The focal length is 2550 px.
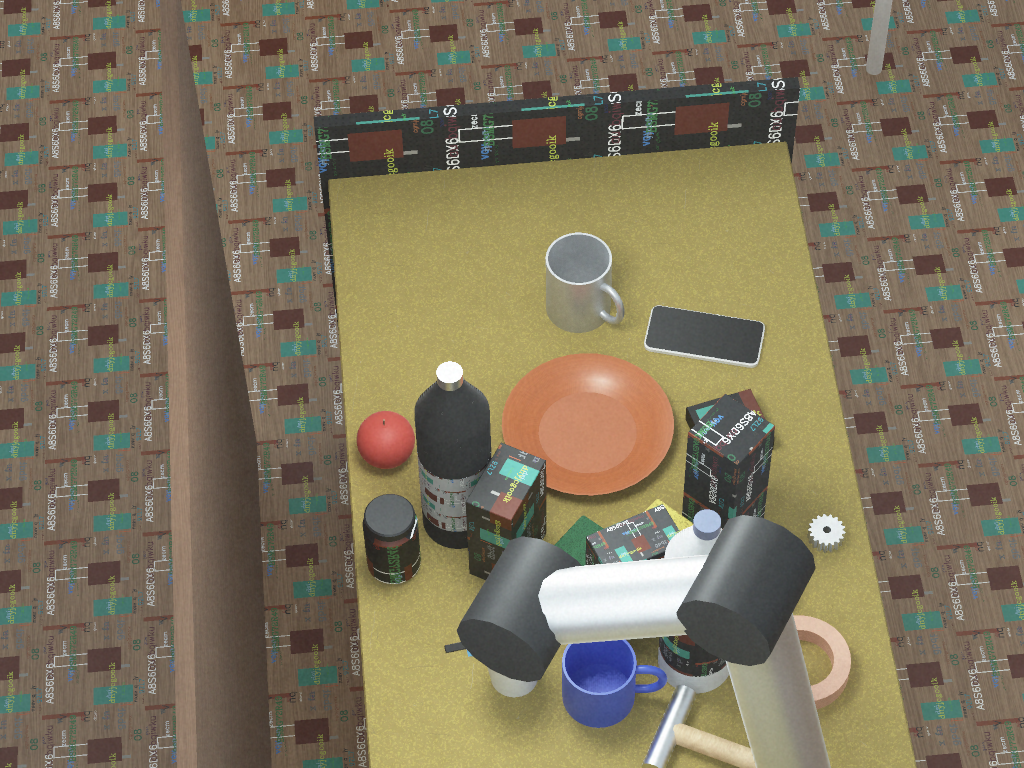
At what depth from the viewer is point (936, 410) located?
4.025m

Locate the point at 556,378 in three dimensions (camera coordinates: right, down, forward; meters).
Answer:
(0.057, -0.007, 3.261)

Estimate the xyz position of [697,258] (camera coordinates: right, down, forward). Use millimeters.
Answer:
(246, -167, 3388)

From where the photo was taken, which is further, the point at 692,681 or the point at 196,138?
the point at 196,138

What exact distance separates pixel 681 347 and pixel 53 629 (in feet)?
3.690

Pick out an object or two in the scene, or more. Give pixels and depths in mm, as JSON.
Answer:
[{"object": "jar", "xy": [391, 539], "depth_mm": 3020}]

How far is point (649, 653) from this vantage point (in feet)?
9.988

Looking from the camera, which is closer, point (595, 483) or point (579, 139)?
point (595, 483)

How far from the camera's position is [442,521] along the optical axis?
3.088 meters

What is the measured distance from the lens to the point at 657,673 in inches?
116.34

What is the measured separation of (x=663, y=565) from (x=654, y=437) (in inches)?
30.23

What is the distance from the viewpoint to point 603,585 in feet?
8.063

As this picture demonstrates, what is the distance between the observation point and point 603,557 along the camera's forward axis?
9.617 ft

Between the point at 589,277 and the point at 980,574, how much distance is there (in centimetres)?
89.2

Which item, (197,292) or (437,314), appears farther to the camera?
(437,314)

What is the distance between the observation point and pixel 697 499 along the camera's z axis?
121.10 inches

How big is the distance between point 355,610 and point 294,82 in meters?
1.071

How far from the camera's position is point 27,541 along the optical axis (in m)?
3.909
